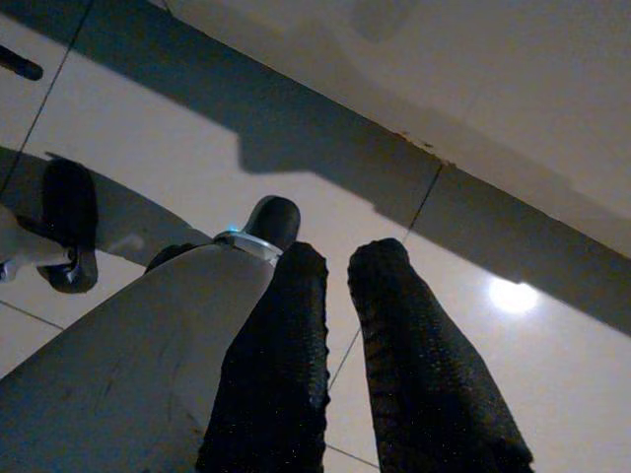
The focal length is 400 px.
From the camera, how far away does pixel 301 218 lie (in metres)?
0.601

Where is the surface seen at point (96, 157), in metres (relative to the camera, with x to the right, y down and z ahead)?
(-0.326, -0.107, 0.589)

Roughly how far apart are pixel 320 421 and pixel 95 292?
0.656 meters

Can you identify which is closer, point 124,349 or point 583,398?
point 124,349

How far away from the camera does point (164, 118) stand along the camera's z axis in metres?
0.584

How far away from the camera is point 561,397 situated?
62.9 cm

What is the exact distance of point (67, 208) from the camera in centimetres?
56.7

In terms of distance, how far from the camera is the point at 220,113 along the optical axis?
587 millimetres

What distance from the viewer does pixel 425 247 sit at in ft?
1.996

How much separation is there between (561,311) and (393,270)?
66.4 centimetres

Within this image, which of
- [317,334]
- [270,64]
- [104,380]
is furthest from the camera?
[270,64]

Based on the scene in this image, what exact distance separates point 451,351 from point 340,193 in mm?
539

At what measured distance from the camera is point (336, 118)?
589mm

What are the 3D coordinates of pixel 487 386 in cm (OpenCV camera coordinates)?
(2.7, 2.5, 6.1)

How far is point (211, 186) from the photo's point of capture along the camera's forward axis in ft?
1.944

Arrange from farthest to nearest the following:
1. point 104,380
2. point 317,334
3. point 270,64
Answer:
point 270,64
point 104,380
point 317,334

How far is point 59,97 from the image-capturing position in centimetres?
57.9

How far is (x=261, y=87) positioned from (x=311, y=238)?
0.237 m

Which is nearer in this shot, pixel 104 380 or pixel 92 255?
pixel 104 380

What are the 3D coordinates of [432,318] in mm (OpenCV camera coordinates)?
(20, 16, 68)

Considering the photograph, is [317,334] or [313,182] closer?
[317,334]

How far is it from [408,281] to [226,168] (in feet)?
1.784

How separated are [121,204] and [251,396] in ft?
1.991
